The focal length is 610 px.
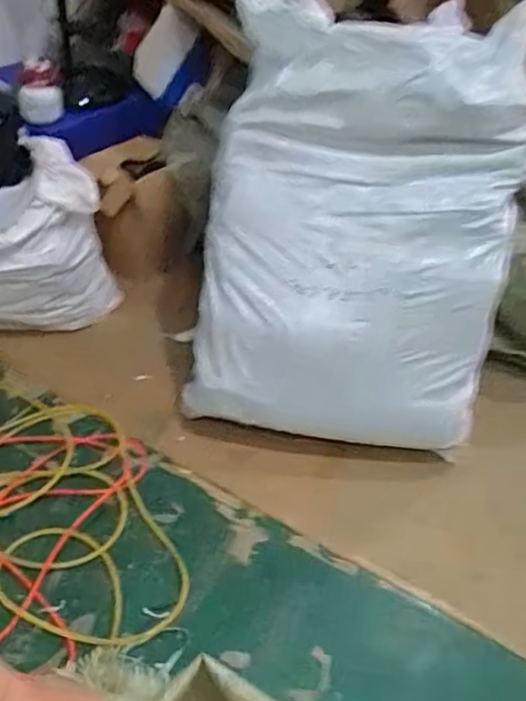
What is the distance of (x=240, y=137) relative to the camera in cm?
138.2

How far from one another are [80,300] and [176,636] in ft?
3.07

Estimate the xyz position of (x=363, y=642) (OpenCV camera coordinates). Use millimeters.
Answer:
(190, 550, 1137)

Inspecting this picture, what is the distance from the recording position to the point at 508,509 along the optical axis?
1.42 meters

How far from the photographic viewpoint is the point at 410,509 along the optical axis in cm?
140.9

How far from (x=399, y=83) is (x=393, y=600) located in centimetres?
107.7

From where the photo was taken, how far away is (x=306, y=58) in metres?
1.40

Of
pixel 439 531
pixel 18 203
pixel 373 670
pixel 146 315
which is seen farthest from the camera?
pixel 146 315

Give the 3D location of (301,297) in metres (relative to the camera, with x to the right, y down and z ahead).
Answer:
(0.087, -0.120, 1.401)

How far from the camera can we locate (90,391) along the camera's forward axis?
160.3 centimetres

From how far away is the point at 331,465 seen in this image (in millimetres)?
1458

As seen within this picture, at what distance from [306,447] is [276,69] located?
0.94 metres

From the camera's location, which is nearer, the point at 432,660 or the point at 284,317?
the point at 432,660

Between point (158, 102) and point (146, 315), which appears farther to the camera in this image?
point (158, 102)

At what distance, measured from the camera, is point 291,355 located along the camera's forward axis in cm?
145.3

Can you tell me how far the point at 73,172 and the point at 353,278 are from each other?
2.736 ft

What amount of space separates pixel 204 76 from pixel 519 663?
1886 millimetres

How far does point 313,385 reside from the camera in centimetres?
146.7

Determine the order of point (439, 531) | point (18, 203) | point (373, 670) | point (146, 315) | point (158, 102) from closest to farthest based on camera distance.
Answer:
point (373, 670), point (439, 531), point (18, 203), point (146, 315), point (158, 102)

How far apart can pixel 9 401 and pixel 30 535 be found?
1.421 ft

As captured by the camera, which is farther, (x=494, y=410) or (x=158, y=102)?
(x=158, y=102)

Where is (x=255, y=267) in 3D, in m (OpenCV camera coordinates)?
(-0.018, -0.186, 1.388)

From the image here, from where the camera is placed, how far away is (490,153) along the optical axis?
1.40 meters
